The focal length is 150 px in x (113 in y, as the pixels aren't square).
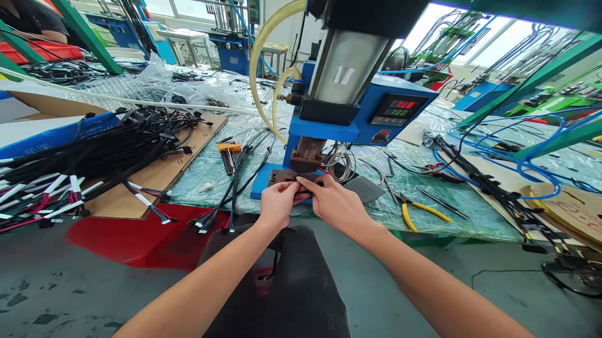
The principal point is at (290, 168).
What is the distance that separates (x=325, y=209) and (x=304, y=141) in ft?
0.49

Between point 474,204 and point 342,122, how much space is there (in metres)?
0.56

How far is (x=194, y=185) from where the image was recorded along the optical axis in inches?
13.61

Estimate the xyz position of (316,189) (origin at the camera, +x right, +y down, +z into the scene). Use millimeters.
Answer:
(48, 51, 269)

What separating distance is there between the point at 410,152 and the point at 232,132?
0.71 m

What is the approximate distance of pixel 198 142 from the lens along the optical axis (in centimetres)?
45.1

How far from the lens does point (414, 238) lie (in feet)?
3.32

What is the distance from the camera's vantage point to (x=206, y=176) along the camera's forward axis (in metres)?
0.37

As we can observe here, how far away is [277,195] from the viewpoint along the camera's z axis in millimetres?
266

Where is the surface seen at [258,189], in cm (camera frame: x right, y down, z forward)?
(-7.2, 6.4, 33.7)

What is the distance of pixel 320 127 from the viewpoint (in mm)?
168

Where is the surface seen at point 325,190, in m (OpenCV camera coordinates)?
(0.063, 0.051, 0.258)

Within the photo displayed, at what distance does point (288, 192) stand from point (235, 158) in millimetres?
247

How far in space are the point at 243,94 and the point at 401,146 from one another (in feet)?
2.85

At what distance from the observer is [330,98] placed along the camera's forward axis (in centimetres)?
15.6

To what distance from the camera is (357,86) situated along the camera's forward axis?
14.5 centimetres

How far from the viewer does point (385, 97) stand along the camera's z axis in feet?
0.57
